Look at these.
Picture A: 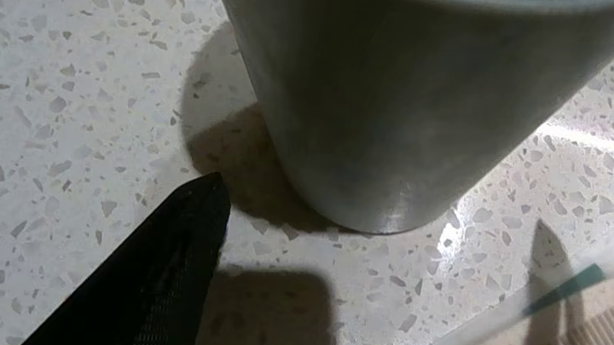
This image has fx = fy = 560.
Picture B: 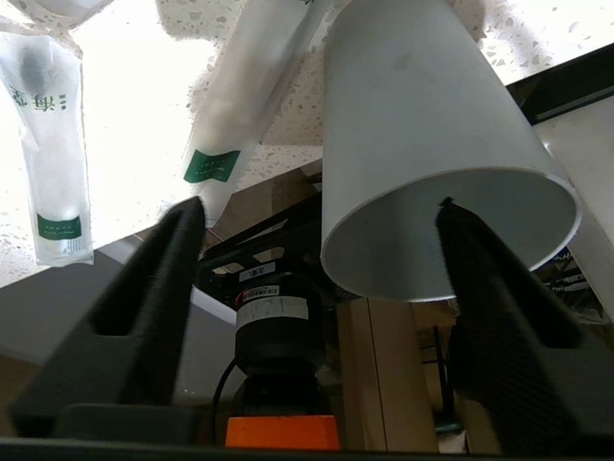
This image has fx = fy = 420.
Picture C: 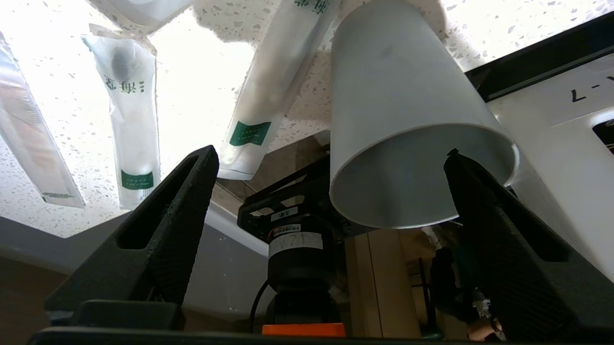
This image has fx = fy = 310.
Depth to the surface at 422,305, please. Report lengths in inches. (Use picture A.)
5.9 inches.
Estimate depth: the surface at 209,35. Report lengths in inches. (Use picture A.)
7.2 inches.
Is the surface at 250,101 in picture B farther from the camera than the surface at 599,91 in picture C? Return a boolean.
False
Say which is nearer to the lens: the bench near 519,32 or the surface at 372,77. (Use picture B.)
The surface at 372,77.
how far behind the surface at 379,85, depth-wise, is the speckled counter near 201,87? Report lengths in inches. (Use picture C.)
3.9 inches.
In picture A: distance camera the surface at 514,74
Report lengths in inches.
2.4 inches.
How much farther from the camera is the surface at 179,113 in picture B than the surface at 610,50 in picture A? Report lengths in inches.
6.2 inches.
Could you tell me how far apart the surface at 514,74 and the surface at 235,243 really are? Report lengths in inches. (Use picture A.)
4.3 inches.
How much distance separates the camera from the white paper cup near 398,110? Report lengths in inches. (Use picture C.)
4.5 inches.
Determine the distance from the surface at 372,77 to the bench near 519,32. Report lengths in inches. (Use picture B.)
4.0 inches.
